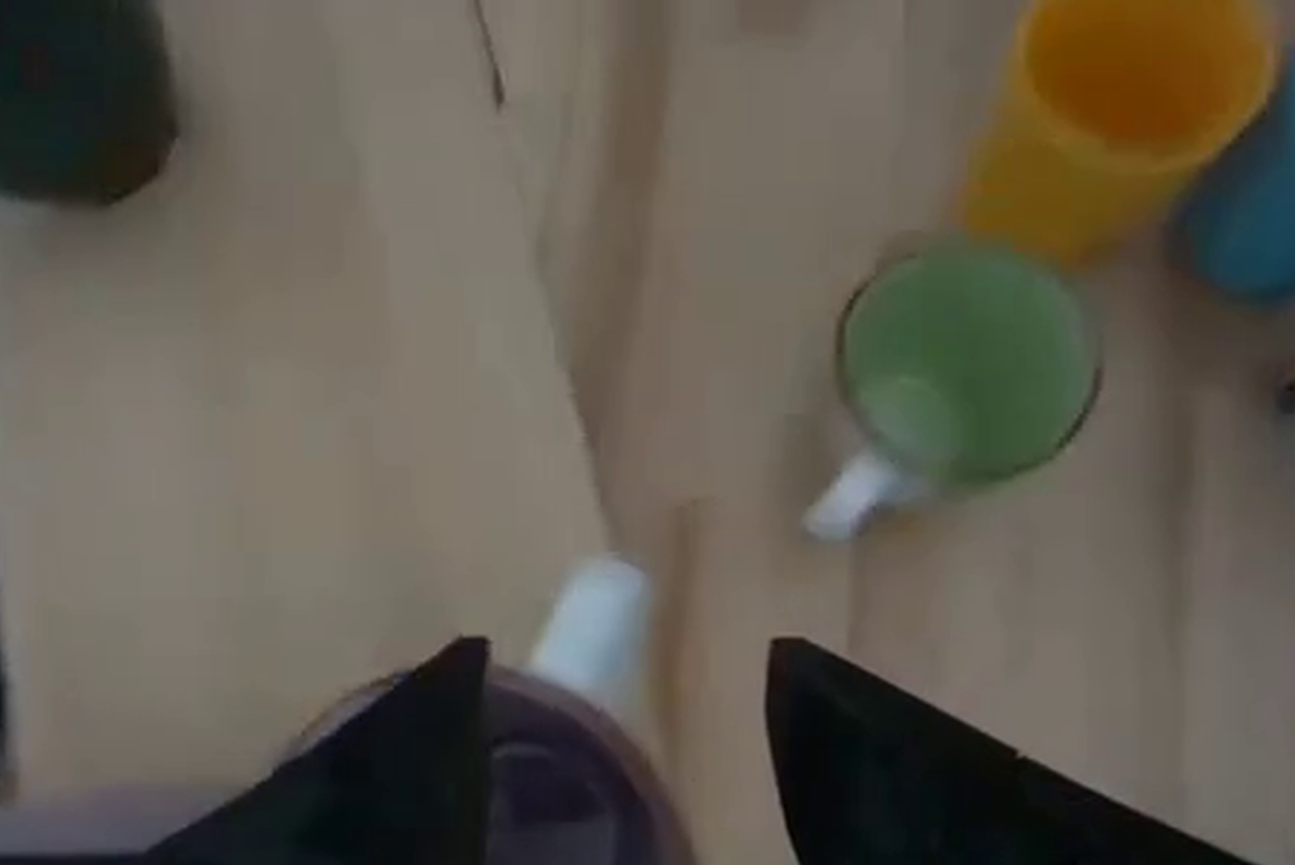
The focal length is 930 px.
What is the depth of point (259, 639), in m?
0.275
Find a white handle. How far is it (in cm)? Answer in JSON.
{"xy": [871, 484], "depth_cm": 32.6}
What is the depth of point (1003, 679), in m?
0.391
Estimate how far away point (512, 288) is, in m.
0.290
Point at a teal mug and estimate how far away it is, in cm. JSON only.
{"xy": [1, 96], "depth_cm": 24.3}
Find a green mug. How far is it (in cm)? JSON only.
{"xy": [966, 354], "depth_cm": 36.3}
